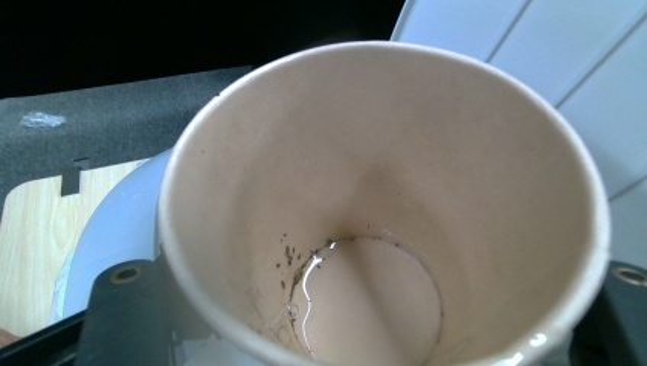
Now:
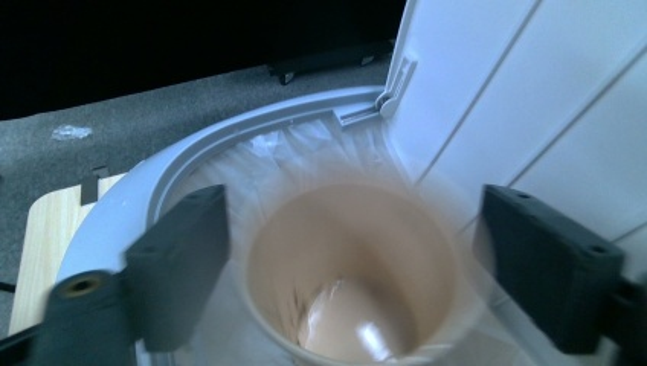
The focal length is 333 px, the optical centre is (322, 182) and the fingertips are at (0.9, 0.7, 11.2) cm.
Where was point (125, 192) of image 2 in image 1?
[137, 186]
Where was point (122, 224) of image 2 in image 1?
[134, 215]
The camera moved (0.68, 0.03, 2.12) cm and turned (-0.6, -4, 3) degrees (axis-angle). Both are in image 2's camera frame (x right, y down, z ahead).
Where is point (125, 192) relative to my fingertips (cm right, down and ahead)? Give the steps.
Same point in image 1: (137, 186)
Lens distortion: small
Corrected for the turn = (137, 186) rotated by (0.6, 4, -3) degrees = (167, 191)
Disparity in x = 167 − 125 = 42 px
Pixels from centre = 167 − 322 = -155 px
Depth = (focal length × move right − pixels from centre × move ahead) ÷ disparity = (333 × 0.68 − (-155) × 2.12) ÷ 42 = (226.44 − (-328.6)) ÷ 42 = 555.04 ÷ 42 = 13.2 cm
Right of the camera = (x − centre x) × depth ÷ focal length = (125 − 322) × 13.2 ÷ 333 = -7.8 cm
Down from the camera = (y − centre y) × depth ÷ focal length = (192 − 182) × 13.2 ÷ 333 = 0.4 cm
Offset = (right, down, depth) − fingertips = (-7.8, 0.4, 13.2) − (0.9, 0.7, 11.2) = (-8.7, -0.3, 2.0) cm
Would the fingertips close on that exact spot? no
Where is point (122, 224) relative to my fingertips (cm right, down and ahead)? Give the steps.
Same point in image 1: (134, 215)
Lens distortion: small
Corrected for the turn = (134, 215) rotated by (0.6, 4, -3) degrees = (166, 219)
Disparity in x = 166 − 122 = 44 px
Pixels from centre = 166 − 322 = -156 px
Depth = (focal length × move right − pixels from centre × move ahead) ÷ disparity = (333 × 0.68 − (-156) × 2.12) ÷ 44 = (226.44 − (-330.72)) ÷ 44 = 557.16 ÷ 44 = 12.7 cm
Right of the camera = (x − centre x) × depth ÷ focal length = (122 − 322) × 12.7 ÷ 333 = -7.6 cm
Down from the camera = (y − centre y) × depth ÷ focal length = (224 − 182) × 12.7 ÷ 333 = 1.6 cm
Offset = (right, down, depth) − fingertips = (-7.6, 1.6, 12.7) − (0.9, 0.7, 11.2) = (-8.5, 0.9, 1.5) cm
Would the fingertips close on that exact spot? no
